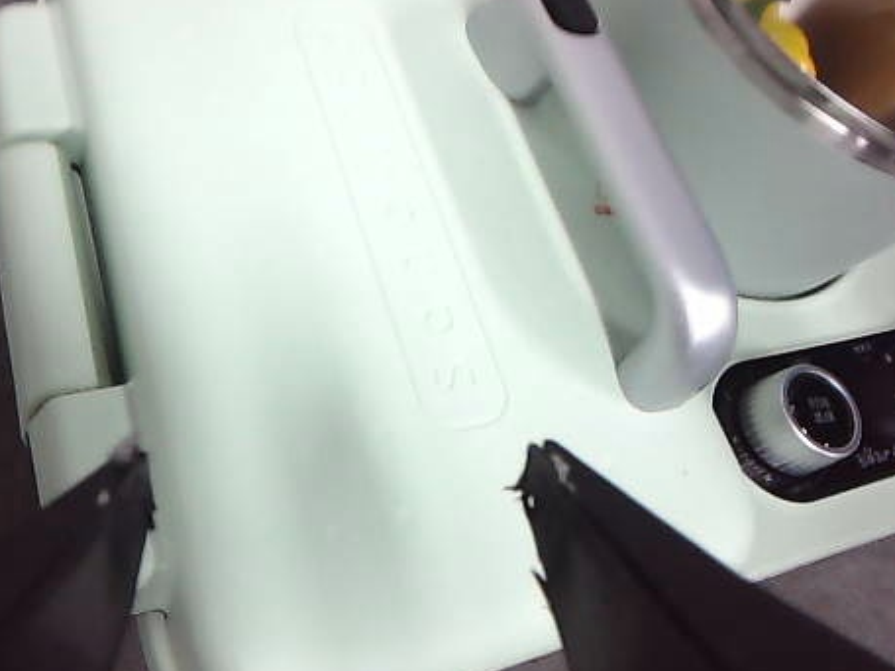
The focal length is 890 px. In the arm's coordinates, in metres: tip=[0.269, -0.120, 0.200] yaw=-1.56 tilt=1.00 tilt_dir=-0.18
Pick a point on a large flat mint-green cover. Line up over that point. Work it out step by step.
Large flat mint-green cover: pixel (289, 279)
Where the gripper would land: (235, 593)
Error right in the picture ~ 0.007 m
Error up in the picture ~ 0.081 m
Picture right, in the arm's axes = (cos(yaw), sin(yaw)) = (cos(-1.56), sin(-1.56)) = (0.011, -1.000)
Picture up, in the arm's axes = (-sin(yaw), cos(yaw)) = (1.000, 0.011)
Move = error right * picture right + error up * picture up = 0.007 * (0.011, -1.000) + 0.081 * (1.000, 0.011) = (0.081, -0.006) m
Target = tip + move = (0.269, -0.120) + (0.081, -0.006) = (0.350, -0.126) m
Distance to move = sqrt(0.081**2 + (-0.006)**2) = 0.081 m
Lined up before the move (within 0.02 m)? 0.081 >= 0.02, so no
